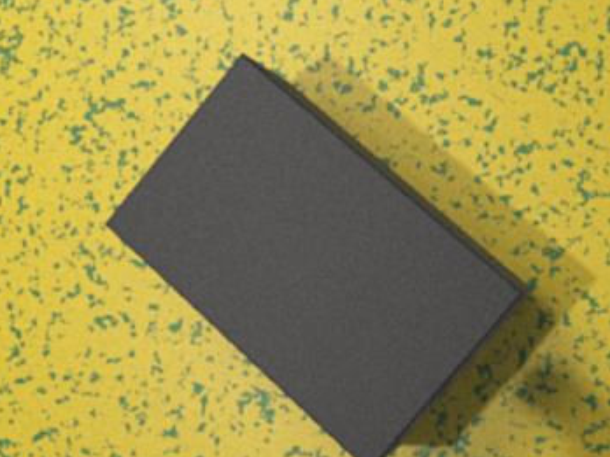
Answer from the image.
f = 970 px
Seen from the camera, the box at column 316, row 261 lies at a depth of 24.7 cm.
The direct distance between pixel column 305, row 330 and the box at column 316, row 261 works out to 1.7 cm.
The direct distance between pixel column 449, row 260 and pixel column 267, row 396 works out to 8.3 cm.
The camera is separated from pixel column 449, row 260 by 23.7 cm.
